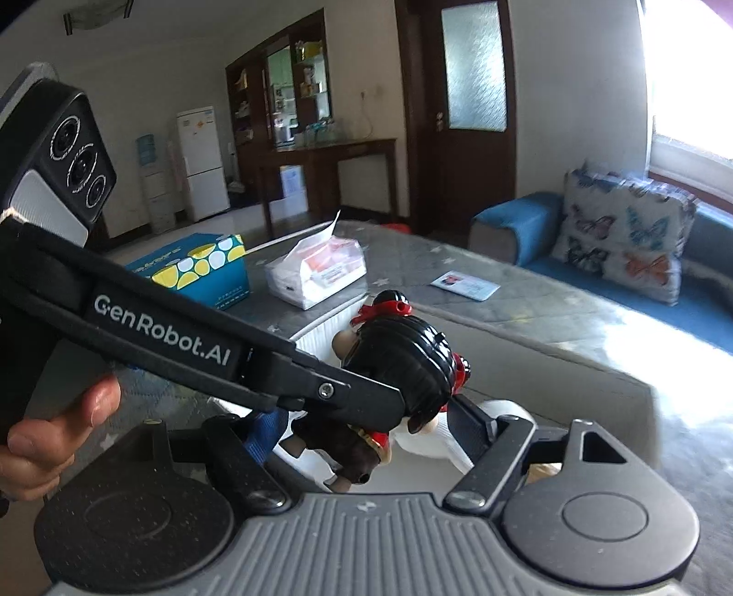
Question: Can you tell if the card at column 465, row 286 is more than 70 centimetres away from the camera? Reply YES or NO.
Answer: NO

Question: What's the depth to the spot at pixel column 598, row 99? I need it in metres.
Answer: Approx. 1.163 metres

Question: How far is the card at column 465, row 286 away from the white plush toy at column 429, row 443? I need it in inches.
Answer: Approx. 12.2 inches

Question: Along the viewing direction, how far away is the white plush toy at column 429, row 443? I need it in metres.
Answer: Approx. 0.216 metres

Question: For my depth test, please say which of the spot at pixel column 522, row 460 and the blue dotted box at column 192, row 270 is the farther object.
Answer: The blue dotted box at column 192, row 270

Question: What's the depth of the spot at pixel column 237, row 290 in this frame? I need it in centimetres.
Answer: Approx. 48.3 centimetres

